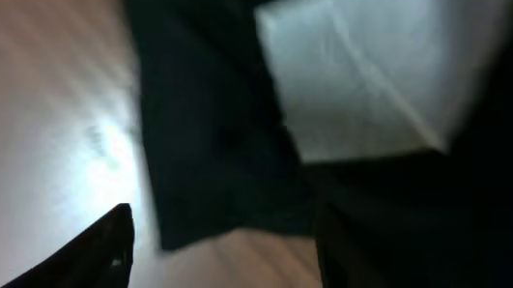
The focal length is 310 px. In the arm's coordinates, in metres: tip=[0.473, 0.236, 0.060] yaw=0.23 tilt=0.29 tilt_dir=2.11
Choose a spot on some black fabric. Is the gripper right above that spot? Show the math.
Black fabric: at (205, 114)
Going straight down, the gripper lands at: (234, 161)
Offset right in the image ~ -0.015 m
Offset up in the image ~ 0.025 m
Image right, in the arm's axes = (cos(yaw), sin(yaw)) = (cos(0.23), sin(0.23)) = (0.974, 0.228)
Image up, in the arm's axes = (-sin(yaw), cos(yaw)) = (-0.228, 0.974)
Move = offset right * image right + offset up * image up = -0.015 * (0.974, 0.228) + 0.025 * (-0.228, 0.974) = (-0.020, 0.021) m
New position = tip + move = (0.473, 0.236) + (-0.020, 0.021) = (0.453, 0.257) m
Distance to move = sqrt((-0.020)**2 + 0.021**2) = 0.029 m
Lined up (within 0.02 m)? 0.029 >= 0.02, so no
